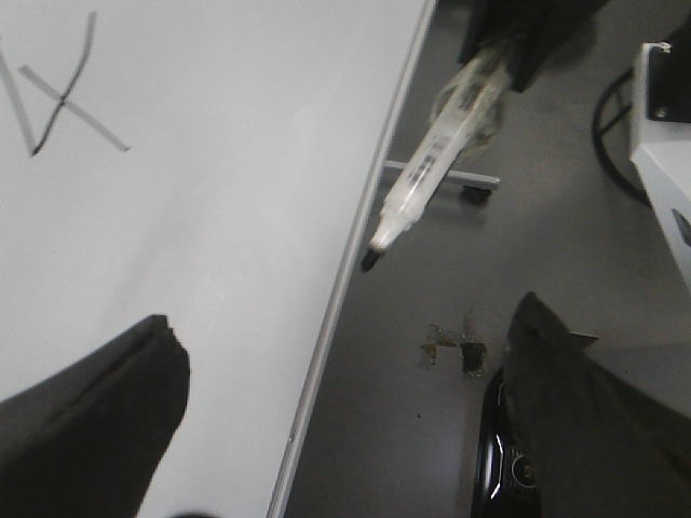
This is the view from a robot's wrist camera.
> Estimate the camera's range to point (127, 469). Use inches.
Approximately 3.6 inches.
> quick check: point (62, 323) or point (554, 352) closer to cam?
Point (554, 352).
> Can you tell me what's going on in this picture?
A white marker with a black tip is held near the edge of a white surface with dark lines drawn on it, above a grey floor, with blurry dark gripper fingers in the foreground.
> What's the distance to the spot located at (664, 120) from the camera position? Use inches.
Approximately 16.8 inches.
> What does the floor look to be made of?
It looks like smooth grey concrete or a similar hard, plain flooring.
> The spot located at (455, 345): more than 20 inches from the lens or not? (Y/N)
Y.
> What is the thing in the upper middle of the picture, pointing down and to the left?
A white marker with a black tip
